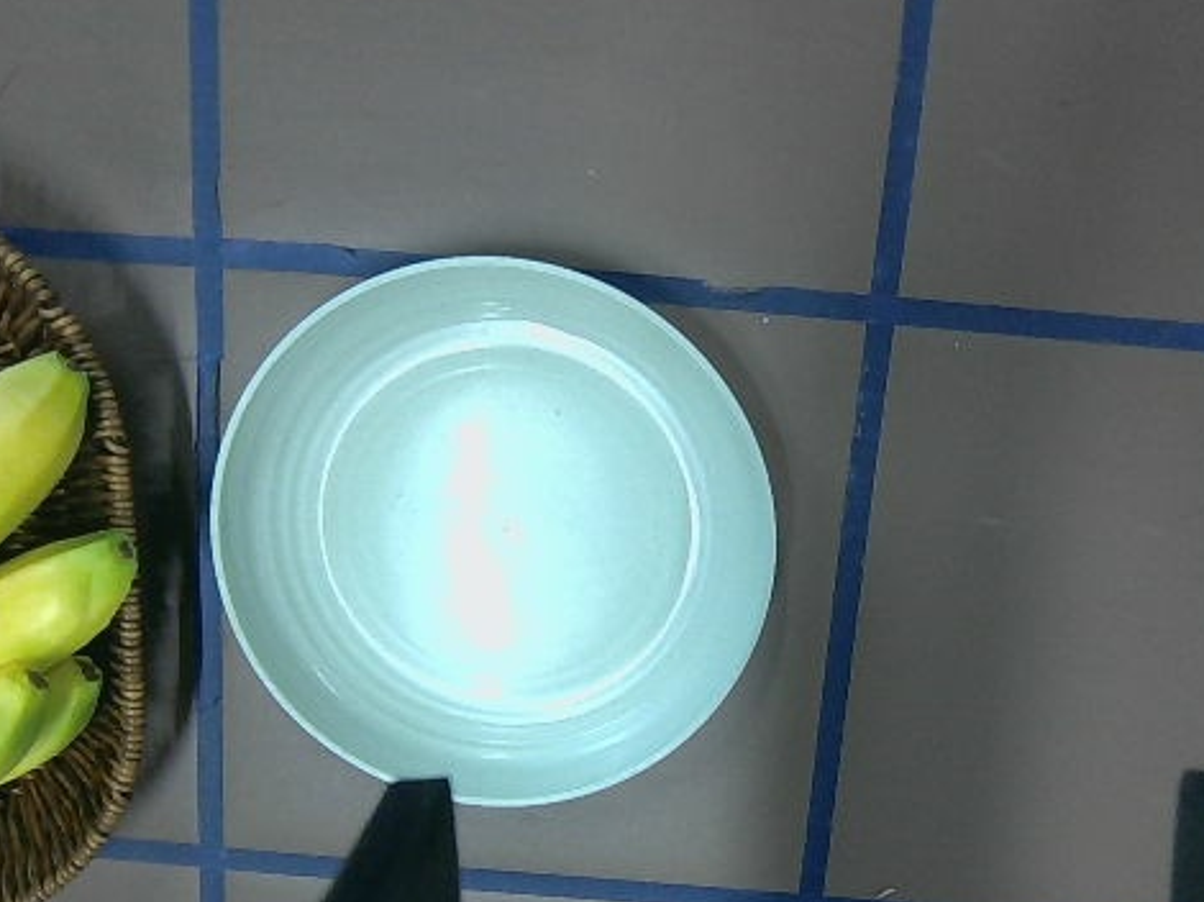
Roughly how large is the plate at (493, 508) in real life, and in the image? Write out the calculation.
Actual span ≈ 19.6 cm
Opposite edges: (211, 530), (774, 530)
Span in the image = 774 - 211 = 563 px
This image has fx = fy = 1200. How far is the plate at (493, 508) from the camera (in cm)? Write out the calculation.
Depth = focal length * actual span / span in the image = 1200 * 19.6 / 563 = 41.8 cm
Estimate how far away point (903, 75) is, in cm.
40.6
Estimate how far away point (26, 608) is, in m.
0.383
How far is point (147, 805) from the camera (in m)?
0.472
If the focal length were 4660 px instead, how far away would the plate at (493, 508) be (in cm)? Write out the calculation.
Depth = focal length * actual span / span in the image = 4660 * 19.6 / 563 = 162.2 cm
